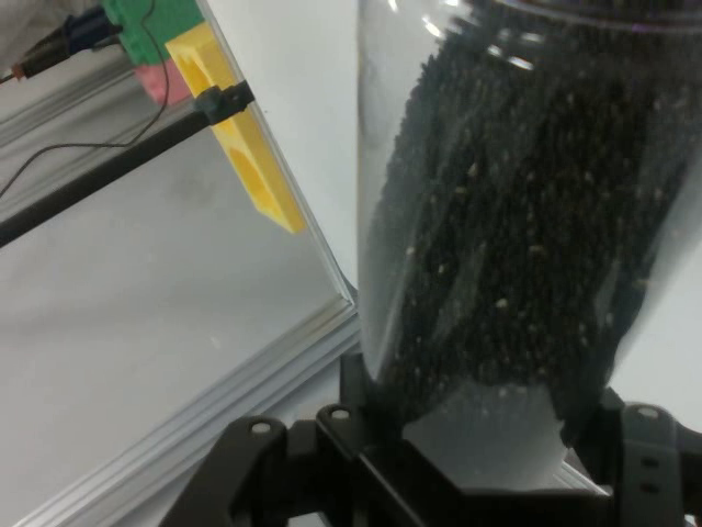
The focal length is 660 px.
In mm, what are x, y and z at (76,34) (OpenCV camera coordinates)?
(-964, -801, 2347)

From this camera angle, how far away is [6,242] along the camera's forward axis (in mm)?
690

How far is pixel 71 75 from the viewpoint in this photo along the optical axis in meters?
2.809

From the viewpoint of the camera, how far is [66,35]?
2.345 meters

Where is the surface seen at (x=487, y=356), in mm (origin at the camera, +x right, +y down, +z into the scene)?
(26, 18, 129)

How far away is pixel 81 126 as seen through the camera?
97.02 inches

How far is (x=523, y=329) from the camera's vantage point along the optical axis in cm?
12.4

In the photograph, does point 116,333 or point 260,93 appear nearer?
point 260,93

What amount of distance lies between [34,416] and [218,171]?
665 mm

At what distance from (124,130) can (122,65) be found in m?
0.648

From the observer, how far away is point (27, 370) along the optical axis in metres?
1.194

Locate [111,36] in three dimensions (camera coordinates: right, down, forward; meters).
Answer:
(-0.894, -0.844, 2.495)

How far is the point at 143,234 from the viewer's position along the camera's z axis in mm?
1423

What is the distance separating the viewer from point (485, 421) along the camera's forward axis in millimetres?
140

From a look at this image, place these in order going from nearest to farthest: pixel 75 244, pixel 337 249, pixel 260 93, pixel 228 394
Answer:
pixel 260 93, pixel 337 249, pixel 228 394, pixel 75 244

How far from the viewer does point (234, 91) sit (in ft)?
2.368

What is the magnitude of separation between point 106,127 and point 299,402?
179.9 cm

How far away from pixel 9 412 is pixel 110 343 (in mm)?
192

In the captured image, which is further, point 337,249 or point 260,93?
point 337,249

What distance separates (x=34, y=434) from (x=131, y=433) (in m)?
0.183

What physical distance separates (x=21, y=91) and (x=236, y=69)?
2402 millimetres

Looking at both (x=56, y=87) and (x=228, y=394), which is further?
(x=56, y=87)

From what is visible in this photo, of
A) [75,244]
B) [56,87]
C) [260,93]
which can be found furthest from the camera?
[56,87]
